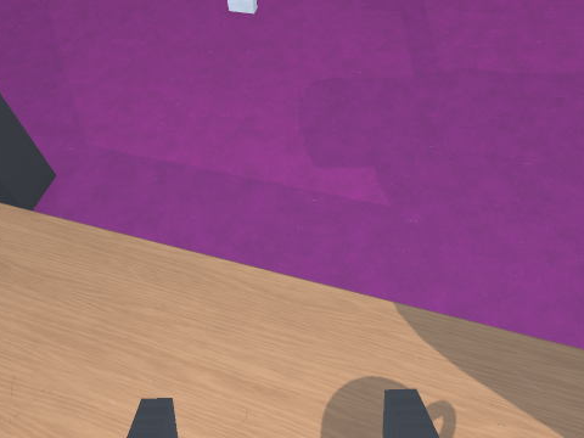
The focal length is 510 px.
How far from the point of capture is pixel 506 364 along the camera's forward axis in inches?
18.68

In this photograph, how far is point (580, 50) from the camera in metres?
1.804

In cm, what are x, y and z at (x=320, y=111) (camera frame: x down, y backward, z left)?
(-35.7, -171.7, -9.3)

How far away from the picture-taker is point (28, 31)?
2083mm

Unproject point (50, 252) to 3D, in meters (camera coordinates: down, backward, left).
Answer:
(0.038, -0.568, 0.273)

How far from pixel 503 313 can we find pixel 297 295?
933 mm

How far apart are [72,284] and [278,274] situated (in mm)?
223

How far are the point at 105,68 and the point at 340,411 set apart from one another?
179.7 cm

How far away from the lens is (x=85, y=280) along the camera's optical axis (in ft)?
1.790

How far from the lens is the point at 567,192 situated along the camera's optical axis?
1.479 m

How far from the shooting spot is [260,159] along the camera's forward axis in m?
1.613

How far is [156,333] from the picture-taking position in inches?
19.96

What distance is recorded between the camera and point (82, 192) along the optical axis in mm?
1580

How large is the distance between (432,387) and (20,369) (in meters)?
0.393

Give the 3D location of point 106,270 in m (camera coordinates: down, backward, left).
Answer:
(0.056, -0.551, 0.202)

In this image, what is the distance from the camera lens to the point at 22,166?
1466mm

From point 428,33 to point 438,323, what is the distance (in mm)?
1646
